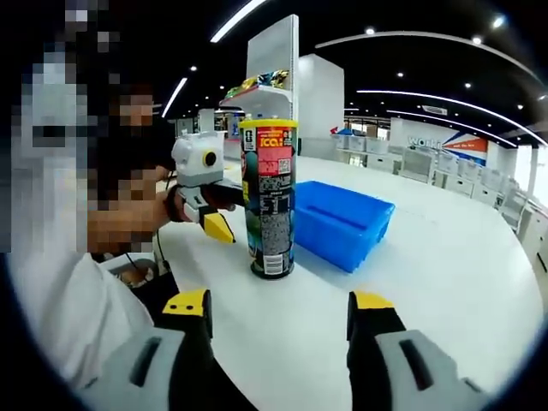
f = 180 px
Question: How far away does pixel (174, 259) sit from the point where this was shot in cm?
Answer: Roughly 27.2 centimeters.

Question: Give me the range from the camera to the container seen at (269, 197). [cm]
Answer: Maybe 19.4 centimeters.

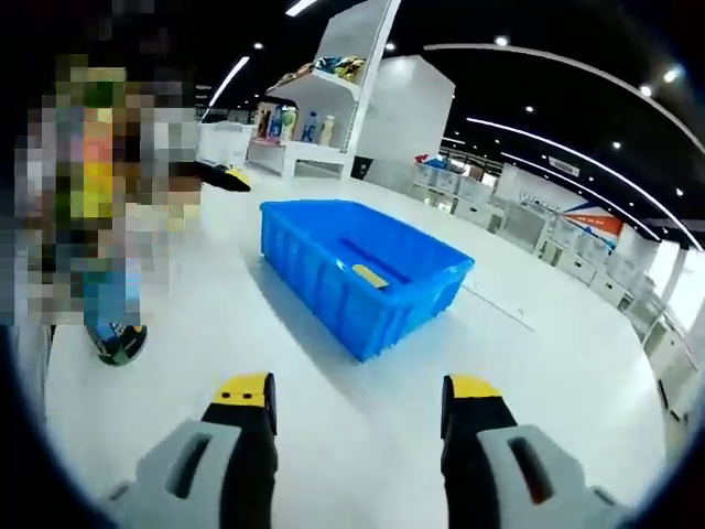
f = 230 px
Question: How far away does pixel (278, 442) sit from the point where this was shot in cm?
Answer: Roughly 10.5 centimeters.

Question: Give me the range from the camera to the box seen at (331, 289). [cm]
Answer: Maybe 18.9 centimeters.

